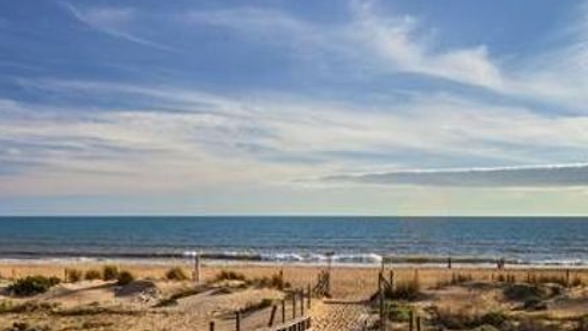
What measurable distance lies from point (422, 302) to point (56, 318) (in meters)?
16.7

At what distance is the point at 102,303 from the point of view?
33.6m

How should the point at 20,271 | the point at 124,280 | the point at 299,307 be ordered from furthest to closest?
the point at 20,271 > the point at 124,280 > the point at 299,307

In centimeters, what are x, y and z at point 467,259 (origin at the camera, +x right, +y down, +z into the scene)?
(1508, 818, 6758)

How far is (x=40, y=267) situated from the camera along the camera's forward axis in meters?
59.2

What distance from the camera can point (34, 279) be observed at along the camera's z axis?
38607 millimetres

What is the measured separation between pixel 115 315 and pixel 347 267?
1304 inches

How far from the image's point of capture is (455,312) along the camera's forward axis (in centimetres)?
2966

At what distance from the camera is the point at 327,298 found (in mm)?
39445

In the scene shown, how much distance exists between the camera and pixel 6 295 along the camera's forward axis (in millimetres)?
36123

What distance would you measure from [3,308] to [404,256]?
4694cm

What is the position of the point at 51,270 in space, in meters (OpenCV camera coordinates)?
(-17.38, 7.52, 56.54)

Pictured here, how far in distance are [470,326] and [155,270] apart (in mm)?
30467

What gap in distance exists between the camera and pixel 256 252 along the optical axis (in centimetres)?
7960

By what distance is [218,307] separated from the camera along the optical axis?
32.5m

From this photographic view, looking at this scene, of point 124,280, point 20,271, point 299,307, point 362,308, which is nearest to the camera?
point 299,307

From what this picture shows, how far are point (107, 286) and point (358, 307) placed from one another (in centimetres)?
1271

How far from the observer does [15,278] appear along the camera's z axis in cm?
4229

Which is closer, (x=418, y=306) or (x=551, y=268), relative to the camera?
(x=418, y=306)

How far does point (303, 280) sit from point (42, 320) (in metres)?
23.6

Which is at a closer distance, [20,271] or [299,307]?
[299,307]

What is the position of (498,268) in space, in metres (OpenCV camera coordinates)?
(14.52, 7.36, 55.26)

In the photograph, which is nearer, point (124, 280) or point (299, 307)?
point (299, 307)
